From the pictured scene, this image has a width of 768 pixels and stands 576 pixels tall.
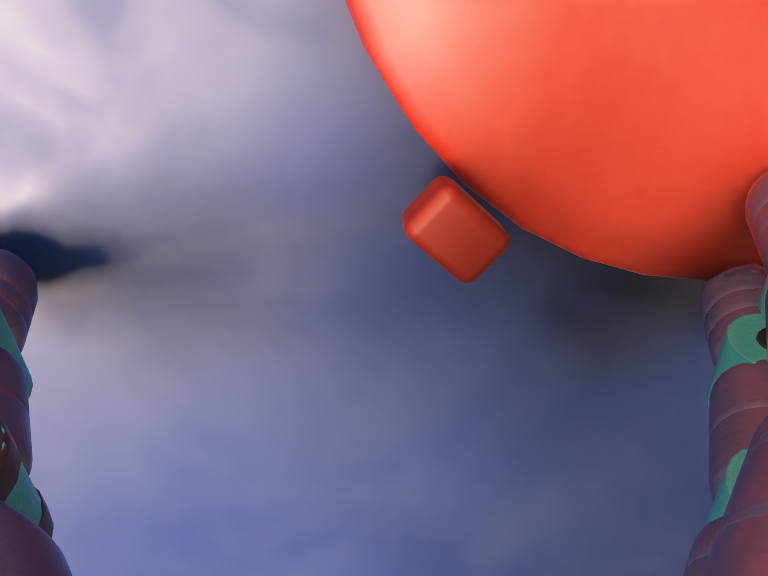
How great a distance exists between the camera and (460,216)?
3.92 inches

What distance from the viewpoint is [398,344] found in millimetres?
142

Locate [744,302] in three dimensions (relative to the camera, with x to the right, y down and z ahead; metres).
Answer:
(0.057, 0.002, 0.112)

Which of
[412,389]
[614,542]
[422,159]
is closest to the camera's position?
[422,159]

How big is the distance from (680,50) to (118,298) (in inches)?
4.04

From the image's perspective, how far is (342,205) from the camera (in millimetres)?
128

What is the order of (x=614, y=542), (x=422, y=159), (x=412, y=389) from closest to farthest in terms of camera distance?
(x=422, y=159) → (x=412, y=389) → (x=614, y=542)

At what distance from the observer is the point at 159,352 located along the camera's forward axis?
13.7 centimetres

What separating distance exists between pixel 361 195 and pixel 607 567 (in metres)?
0.114

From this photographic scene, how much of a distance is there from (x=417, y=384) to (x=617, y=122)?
6.7 centimetres

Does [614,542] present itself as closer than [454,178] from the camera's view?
No

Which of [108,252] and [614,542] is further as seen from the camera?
[614,542]

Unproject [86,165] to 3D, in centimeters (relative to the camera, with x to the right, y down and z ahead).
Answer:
(-5.0, -2.1, 12.1)

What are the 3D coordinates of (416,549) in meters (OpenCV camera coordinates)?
(0.008, 0.061, 0.166)

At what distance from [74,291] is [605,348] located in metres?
0.105

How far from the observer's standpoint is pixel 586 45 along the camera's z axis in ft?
0.326

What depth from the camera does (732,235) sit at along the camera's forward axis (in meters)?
0.114

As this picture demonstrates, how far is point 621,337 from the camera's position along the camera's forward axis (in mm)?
147

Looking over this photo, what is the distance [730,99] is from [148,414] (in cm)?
11.8

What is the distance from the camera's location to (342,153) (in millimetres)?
124

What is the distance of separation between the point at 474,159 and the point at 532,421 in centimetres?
6.9

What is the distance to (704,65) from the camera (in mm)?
102

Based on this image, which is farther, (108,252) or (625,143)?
(108,252)
